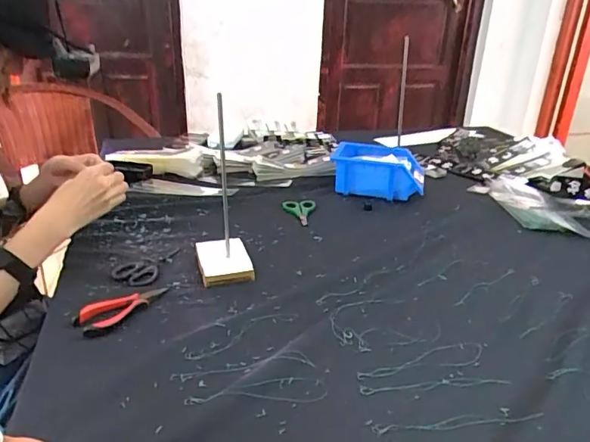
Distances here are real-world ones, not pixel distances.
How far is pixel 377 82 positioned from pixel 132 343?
78.49 inches

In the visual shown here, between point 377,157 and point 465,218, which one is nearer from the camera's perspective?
point 465,218

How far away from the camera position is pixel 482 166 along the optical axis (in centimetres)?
107.6

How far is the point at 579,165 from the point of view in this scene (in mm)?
1040

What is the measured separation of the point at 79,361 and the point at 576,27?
8.163 ft

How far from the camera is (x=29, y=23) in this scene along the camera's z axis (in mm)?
644

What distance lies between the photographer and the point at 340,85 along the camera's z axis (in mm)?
2236

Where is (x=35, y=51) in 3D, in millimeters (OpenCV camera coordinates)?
(-359, -234, 659)

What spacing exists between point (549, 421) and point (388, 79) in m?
1.993

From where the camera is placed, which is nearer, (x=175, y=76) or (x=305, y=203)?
(x=305, y=203)

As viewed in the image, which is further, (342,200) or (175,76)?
(175,76)

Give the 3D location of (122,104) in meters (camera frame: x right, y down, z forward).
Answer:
(-0.669, -0.449, 1.844)

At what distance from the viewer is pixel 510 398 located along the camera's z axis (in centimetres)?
47.5

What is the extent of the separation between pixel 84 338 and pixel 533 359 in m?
0.502

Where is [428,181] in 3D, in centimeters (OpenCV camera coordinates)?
(29.0, -8.6, 103.4)

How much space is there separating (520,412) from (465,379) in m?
0.061

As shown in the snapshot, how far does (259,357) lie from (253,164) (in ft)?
1.941

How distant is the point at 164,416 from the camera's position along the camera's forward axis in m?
0.442

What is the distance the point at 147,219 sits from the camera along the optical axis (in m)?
0.829

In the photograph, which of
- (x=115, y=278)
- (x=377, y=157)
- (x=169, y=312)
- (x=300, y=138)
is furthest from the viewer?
(x=300, y=138)

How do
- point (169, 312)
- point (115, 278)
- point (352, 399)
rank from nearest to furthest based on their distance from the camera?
point (352, 399)
point (169, 312)
point (115, 278)

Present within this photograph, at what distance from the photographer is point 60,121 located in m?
1.899

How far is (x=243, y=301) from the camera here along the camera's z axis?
0.609 metres
